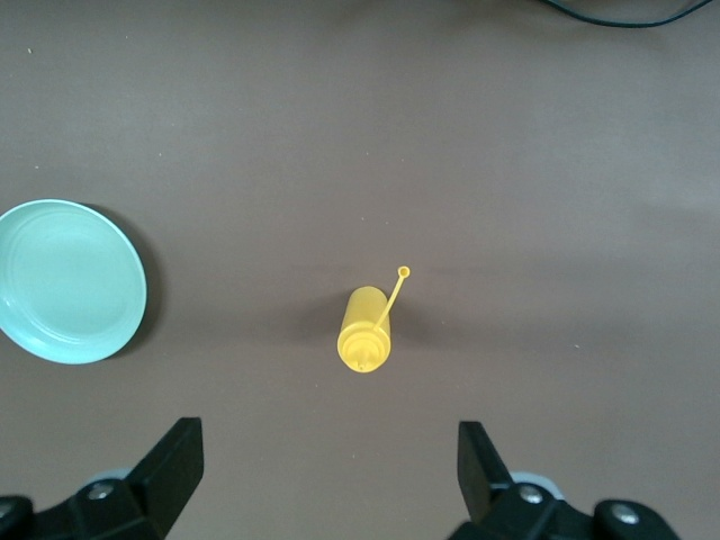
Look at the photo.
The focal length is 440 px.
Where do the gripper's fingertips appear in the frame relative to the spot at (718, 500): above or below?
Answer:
above
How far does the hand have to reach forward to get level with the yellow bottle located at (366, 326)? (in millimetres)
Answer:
224 mm
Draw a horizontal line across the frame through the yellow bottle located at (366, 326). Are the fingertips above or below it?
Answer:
below
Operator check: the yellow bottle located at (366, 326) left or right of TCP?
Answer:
right
